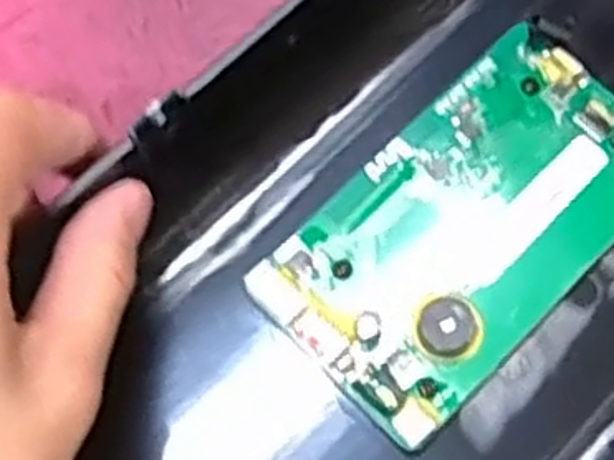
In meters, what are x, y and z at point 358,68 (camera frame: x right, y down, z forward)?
(0.014, -0.045, 0.312)

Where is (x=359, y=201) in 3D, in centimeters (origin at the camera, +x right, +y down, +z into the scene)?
(1.4, -0.8, 29.4)

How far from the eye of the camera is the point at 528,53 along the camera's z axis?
0.991 feet

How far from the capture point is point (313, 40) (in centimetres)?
31.5

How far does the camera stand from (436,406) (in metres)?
0.275

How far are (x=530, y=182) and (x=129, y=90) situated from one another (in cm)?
11.3

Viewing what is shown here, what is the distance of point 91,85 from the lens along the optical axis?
31.5 centimetres

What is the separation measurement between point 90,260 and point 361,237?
0.239ft

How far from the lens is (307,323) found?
283 millimetres

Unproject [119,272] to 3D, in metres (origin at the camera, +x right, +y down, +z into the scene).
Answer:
(-0.041, 0.009, 0.254)

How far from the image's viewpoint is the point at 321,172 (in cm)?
30.1

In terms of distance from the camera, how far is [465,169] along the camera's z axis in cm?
29.3

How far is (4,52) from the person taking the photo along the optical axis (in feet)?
1.045

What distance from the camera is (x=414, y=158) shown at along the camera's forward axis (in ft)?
0.968

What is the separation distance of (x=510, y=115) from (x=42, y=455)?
148 millimetres
